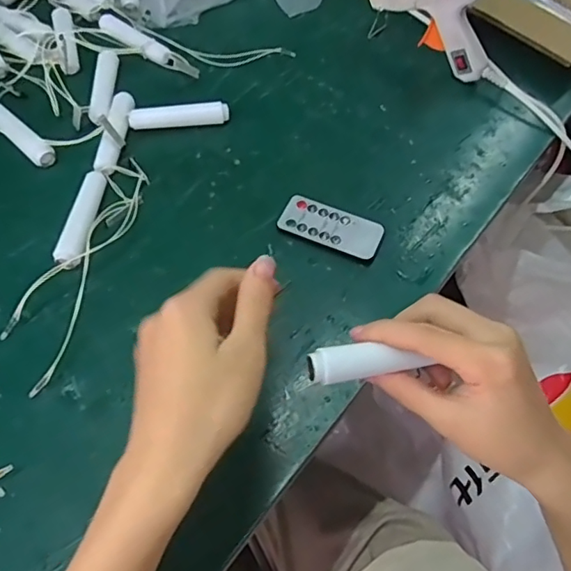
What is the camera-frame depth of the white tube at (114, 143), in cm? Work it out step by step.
Opposite edges: (125, 91), (101, 171)
Real span across the line of sight ≈ 7.5 cm
Apparent span = sqrt((125 - 101)^2 + (171 - 91)^2) = 84 px
Focal length ≈ 540 px
Distance = focal length * real span / apparent span = 540 * 7.5 / 84 = 48.2 cm
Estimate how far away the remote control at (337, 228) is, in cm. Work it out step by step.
Opposite edges: (283, 209), (379, 245)
Real span across the line of sight ≈ 8.4 cm
Apparent span = sqrt((379 - 283)^2 + (245 - 209)^2) = 103 px
Distance = focal length * real span / apparent span = 540 * 8.4 / 103 = 44.0 cm
